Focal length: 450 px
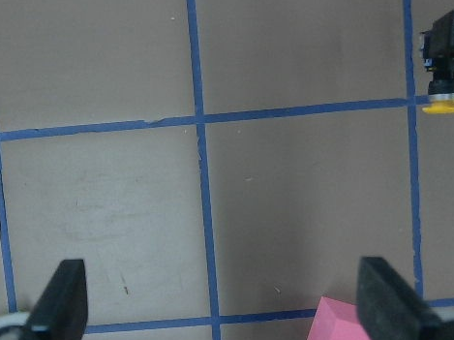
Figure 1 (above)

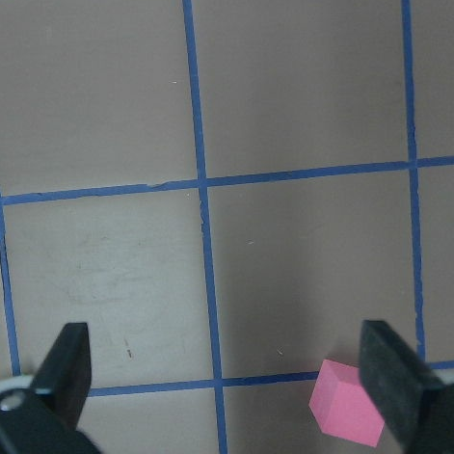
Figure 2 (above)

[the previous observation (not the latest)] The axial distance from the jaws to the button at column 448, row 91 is 22.2 centimetres.
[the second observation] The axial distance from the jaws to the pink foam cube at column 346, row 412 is 27.7 centimetres.
